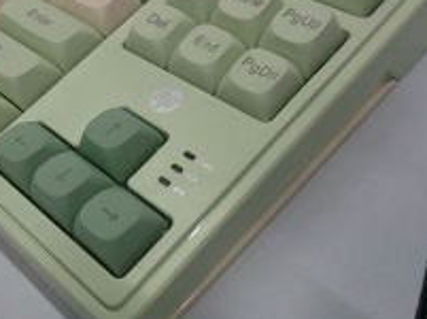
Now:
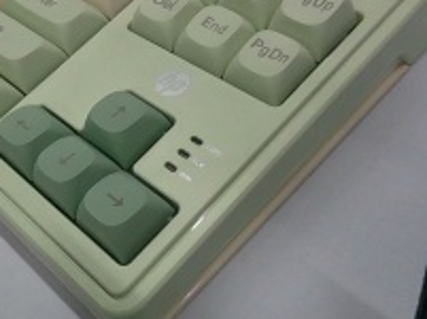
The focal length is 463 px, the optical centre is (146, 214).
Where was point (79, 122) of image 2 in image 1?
[75, 138]
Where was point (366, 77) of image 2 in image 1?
[354, 93]
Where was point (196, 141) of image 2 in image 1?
[189, 156]
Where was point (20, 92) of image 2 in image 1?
[18, 109]
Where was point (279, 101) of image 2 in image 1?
[269, 116]
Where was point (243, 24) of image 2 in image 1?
[234, 43]
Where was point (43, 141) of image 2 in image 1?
[40, 157]
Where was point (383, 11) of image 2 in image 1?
[369, 29]
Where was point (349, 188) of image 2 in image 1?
[339, 200]
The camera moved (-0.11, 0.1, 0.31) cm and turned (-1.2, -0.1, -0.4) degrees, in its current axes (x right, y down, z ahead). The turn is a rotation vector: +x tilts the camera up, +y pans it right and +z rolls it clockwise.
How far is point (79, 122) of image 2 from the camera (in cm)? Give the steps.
Match in image 1: (75, 138)
Lens distortion: small
Corrected for the turn = (75, 138) rotated by (1.2, 0.1, 0.4) degrees = (76, 128)
Parallax in y = 128 - 122 = 6 px, too small to triangulate
Depth ≈ 12.8 cm
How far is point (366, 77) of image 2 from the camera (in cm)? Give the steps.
Match in image 1: (354, 93)
Lens distortion: small
Corrected for the turn = (354, 93) rotated by (1.2, 0.1, 0.4) degrees = (357, 84)
Parallax in x = 357 - 366 = -9 px, too small to triangulate
Depth ≈ 12.7 cm
